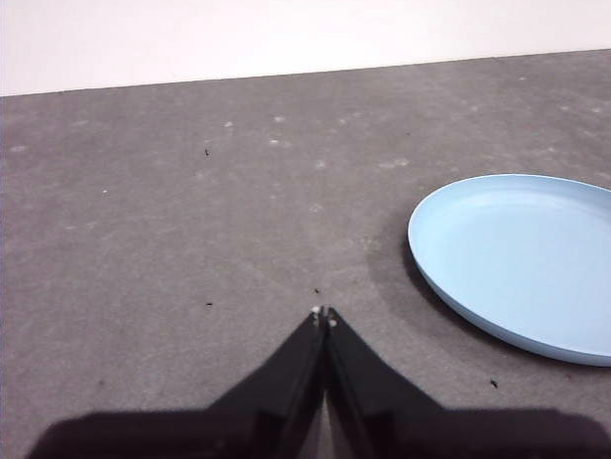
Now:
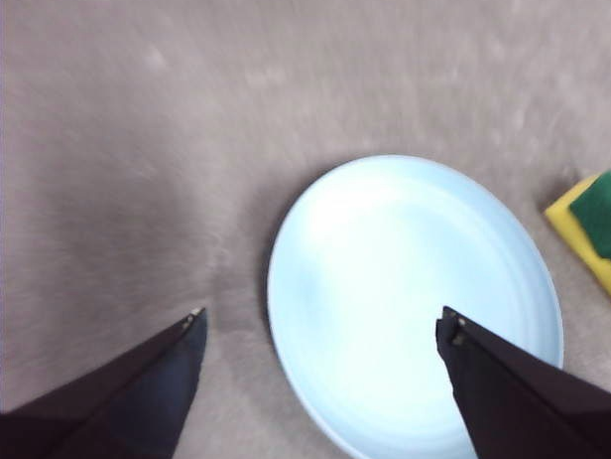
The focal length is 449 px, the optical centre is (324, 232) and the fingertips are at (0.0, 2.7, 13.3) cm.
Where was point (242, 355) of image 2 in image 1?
[396, 296]
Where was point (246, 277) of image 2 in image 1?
[393, 254]
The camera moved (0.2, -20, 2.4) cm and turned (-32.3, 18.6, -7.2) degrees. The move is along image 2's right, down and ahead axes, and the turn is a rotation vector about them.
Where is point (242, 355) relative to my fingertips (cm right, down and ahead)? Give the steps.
Same point in image 1: (396, 296)
Lens distortion: small
With the camera's turn undone = (396, 296) rotated by (32.3, -18.6, 7.2) degrees = (253, 28)
Disparity in y = 28 − 355 = -327 px
Pixels from centre = 28 − 232 = -204 px
Depth = (focal length × move down − pixels from centre × move ahead) ÷ disparity = (449 × (-20) − (-204) × 2.4) ÷ (-327) = (-8980 − (-489.6)) ÷ (-327) = -8490.4 ÷ (-327) = 26.0 cm
Right of the camera = (x − centre x) × depth ÷ focal length = (242 − 324) × 26.0 ÷ 449 = -4.7 cm
Down from the camera = (y − centre y) × depth ÷ focal length = (355 − 232) × 26.0 ÷ 449 = 7.1 cm
From the fingertips = (right, down, depth) − fingertips = (-4.7, 7.1, 26.0) − (0.0, 2.7, 13.3) = (-4.7, 4.4, 12.7) cm
Between the fingers? no
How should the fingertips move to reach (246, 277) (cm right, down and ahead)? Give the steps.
Same point in image 1: (393, 254)
Lens distortion: small
With the camera's turn undone = (393, 254) rotated by (32.3, -18.6, 7.2) degrees = (256, -24)
Disparity in y = -24 − 277 = -301 px
Pixels from centre = -24 − 232 = -256 px
Depth = (focal length × move down − pixels from centre × move ahead) ÷ disparity = (449 × (-20) − (-256) × 2.4) ÷ (-301) = (-8980 − (-614.4)) ÷ (-301) = -8365.6 ÷ (-301) = 27.8 cm
Right of the camera = (x − centre x) × depth ÷ focal length = (246 − 324) × 27.8 ÷ 449 = -4.8 cm
Down from the camera = (y − centre y) × depth ÷ focal length = (277 − 232) × 27.8 ÷ 449 = 2.8 cm
From the fingertips = (right, down, depth) − fingertips = (-4.8, 2.8, 27.8) − (0.0, 2.7, 13.3) = (-4.8, 0.1, 14.5) cm
Between the fingers? no
